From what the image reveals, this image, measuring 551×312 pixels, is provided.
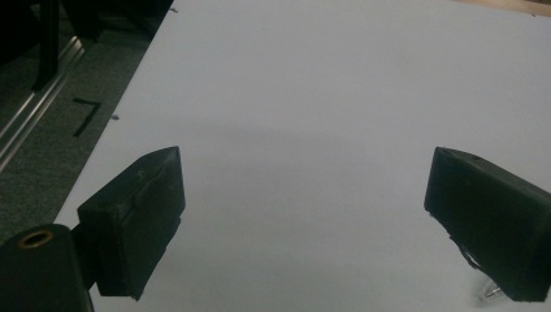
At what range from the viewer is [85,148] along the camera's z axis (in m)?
0.865

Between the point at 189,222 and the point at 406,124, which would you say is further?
the point at 406,124

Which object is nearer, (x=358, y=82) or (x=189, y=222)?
(x=189, y=222)

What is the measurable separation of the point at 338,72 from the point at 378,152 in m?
0.079

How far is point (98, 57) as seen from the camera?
1101 millimetres

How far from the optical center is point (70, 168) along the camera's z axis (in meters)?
0.823

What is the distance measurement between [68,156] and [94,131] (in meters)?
0.108

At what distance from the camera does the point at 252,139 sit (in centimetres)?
16.9

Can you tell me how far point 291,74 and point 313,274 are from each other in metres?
0.142

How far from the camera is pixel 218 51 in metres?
0.214

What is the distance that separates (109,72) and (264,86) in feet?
3.608

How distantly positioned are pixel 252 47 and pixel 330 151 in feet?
0.363

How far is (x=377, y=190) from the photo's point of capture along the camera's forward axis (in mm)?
162

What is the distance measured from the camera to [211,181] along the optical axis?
0.487 feet

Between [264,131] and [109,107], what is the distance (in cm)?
98.7

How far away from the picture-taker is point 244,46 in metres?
0.223

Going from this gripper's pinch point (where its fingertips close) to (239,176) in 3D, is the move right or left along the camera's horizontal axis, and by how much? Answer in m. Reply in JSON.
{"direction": "left", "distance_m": 0.029}

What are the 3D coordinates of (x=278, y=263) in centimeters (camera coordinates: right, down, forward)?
(0.1, 4.9, 13.0)

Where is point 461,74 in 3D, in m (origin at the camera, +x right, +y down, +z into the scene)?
(0.166, -0.073, 0.250)

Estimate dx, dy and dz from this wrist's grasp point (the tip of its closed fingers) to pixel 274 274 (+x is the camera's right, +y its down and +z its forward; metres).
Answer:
(-0.010, 0.051, 0.015)

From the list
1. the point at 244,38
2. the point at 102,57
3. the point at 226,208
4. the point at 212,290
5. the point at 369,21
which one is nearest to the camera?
the point at 212,290

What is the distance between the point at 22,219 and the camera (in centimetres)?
72.6

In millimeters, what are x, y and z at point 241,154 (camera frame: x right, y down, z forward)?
(-20, -1, 162)

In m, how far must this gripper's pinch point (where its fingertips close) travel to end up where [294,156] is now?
0.055

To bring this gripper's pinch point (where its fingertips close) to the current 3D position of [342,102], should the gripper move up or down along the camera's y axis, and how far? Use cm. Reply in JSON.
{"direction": "up", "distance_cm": 4.1}

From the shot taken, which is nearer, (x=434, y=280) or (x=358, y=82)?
(x=434, y=280)

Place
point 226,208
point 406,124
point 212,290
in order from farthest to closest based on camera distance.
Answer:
point 406,124
point 226,208
point 212,290
